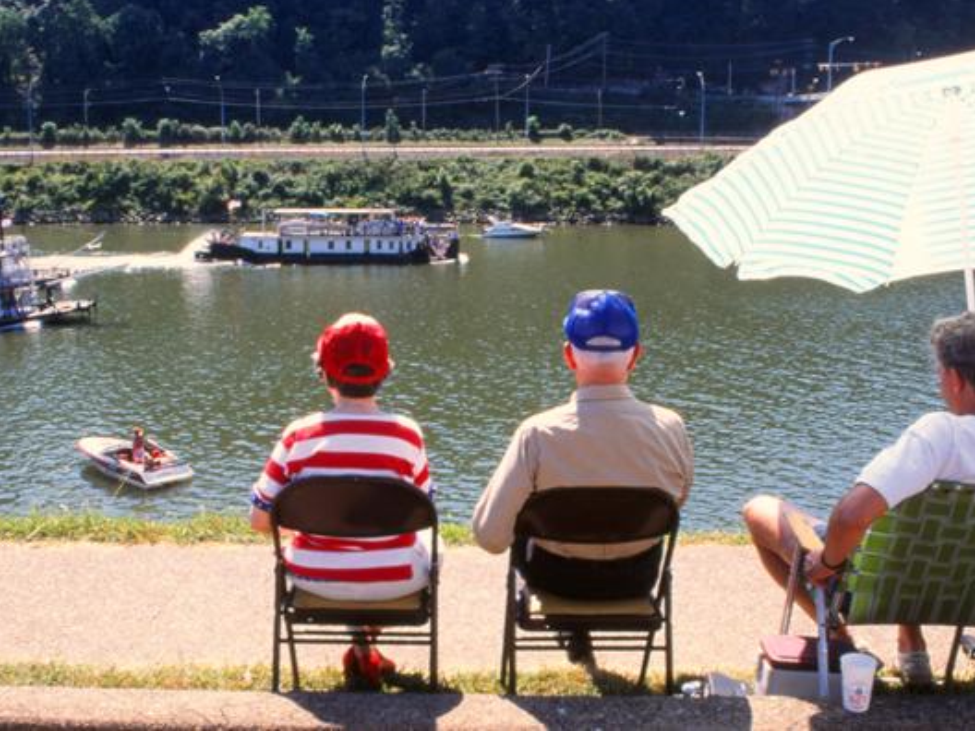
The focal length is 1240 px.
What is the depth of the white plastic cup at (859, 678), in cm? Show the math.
Edges: (859, 651), (859, 714)
Real span ≈ 20.7 cm
Span in the image = 714 - 651 = 63 px
Distance = focal length × real span / span in the image = 1240 × 20.7 / 63 = 407.4 cm
